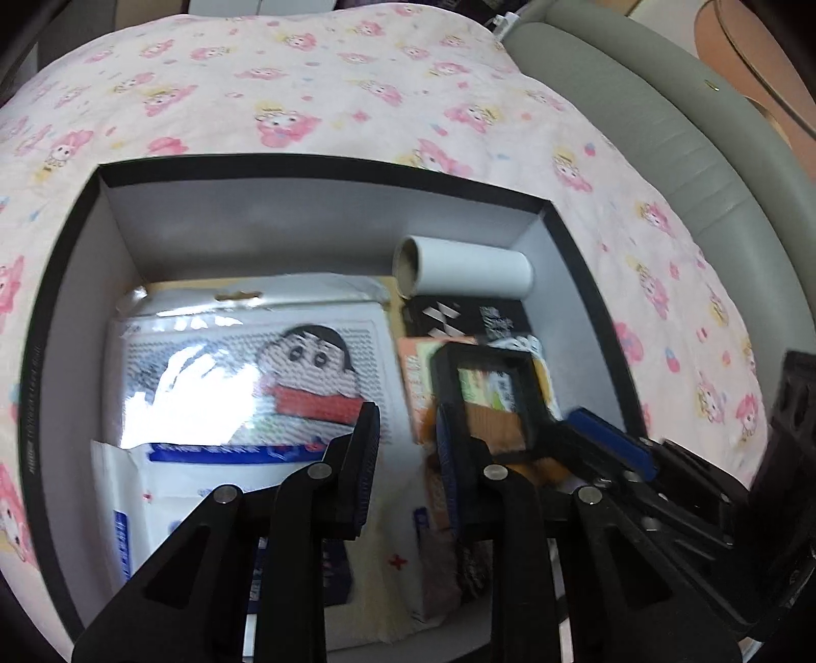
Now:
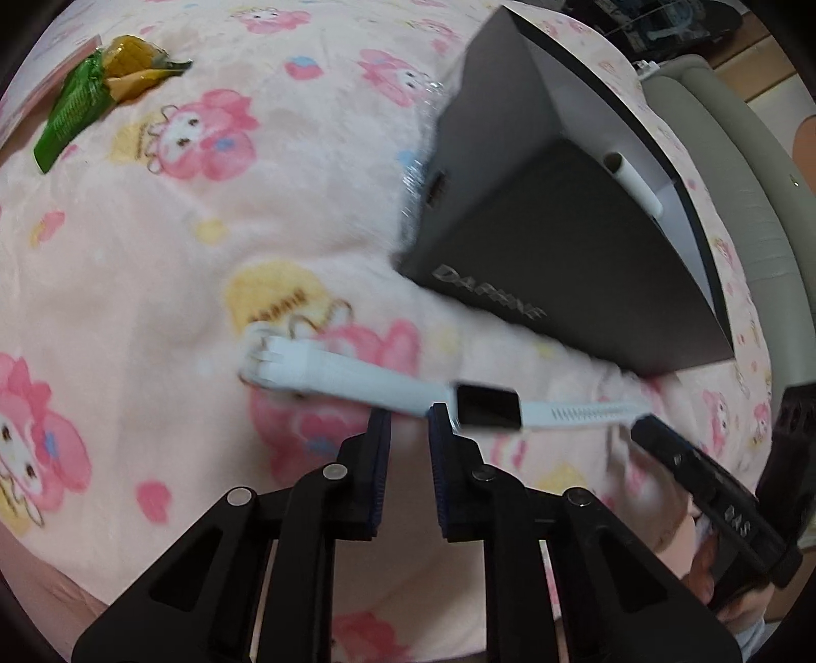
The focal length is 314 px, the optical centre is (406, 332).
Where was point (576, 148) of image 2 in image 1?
moved
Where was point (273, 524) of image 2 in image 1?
on the gripper
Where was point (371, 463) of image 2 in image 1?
on the gripper
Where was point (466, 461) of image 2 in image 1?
on the gripper
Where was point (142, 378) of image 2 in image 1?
out of view
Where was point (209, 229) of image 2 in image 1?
out of view
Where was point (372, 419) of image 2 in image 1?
on the gripper
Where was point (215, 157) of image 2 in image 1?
out of view
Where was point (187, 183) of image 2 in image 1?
out of view
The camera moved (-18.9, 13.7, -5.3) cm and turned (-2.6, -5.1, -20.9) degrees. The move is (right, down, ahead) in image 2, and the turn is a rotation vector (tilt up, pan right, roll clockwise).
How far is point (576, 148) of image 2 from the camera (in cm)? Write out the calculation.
In image 1: it moved, so can't triangulate
Estimated depth ≈ 6.8 cm
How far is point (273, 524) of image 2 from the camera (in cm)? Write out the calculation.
In image 1: it moves with the camera, so can't triangulate
Estimated depth ≈ 6.2 cm
